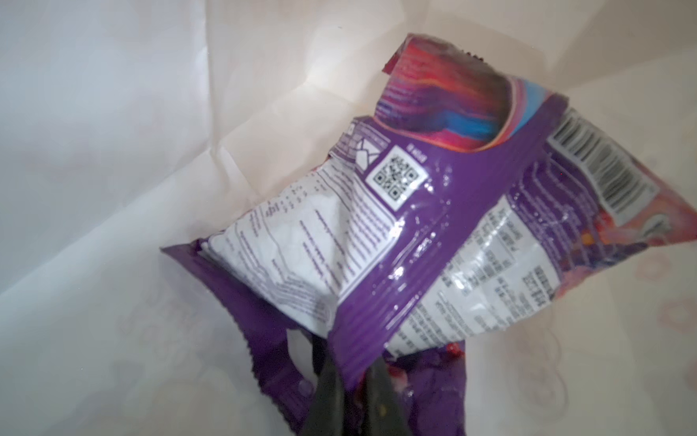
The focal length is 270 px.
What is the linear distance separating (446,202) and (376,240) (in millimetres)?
24

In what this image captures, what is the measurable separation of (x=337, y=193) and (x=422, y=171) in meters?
0.03

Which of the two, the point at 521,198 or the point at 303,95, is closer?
the point at 521,198

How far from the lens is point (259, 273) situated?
90mm

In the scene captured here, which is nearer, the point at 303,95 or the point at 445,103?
the point at 445,103

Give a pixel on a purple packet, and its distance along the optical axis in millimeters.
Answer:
(447, 227), 80 millimeters

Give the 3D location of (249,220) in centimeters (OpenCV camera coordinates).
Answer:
(-3.6, 0.1, 9.7)

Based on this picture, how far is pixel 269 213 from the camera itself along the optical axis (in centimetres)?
9.5

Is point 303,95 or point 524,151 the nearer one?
point 524,151

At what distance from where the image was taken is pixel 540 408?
4.55 inches

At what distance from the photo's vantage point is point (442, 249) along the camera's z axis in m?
0.08

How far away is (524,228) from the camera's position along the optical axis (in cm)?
7.6

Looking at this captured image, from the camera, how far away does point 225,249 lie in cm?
9.5

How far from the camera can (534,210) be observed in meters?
0.08

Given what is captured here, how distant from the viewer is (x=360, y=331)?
7.9 centimetres

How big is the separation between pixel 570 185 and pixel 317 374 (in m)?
0.10

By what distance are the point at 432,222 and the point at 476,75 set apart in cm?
4.5

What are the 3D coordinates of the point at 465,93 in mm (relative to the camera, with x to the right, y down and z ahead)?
(36, -36, 79)
